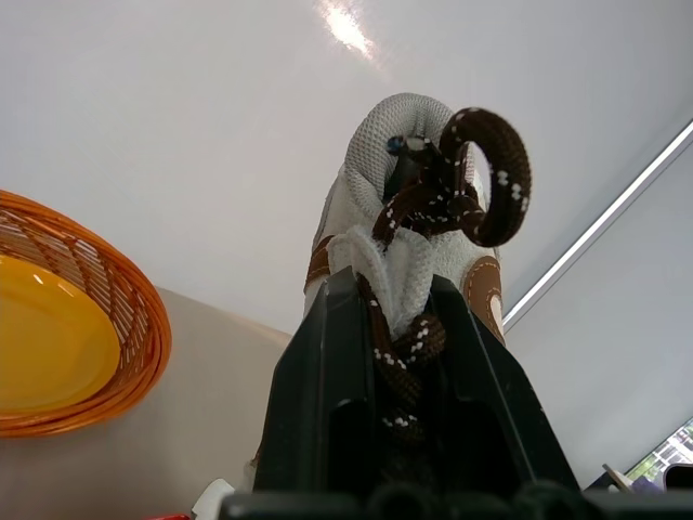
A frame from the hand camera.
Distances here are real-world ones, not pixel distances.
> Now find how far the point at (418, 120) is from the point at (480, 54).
798 millimetres
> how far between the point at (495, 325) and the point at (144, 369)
Straight line: 358 millimetres.
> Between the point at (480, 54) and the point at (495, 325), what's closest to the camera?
The point at (495, 325) is closer to the camera.
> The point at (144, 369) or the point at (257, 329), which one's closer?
The point at (144, 369) is nearer.
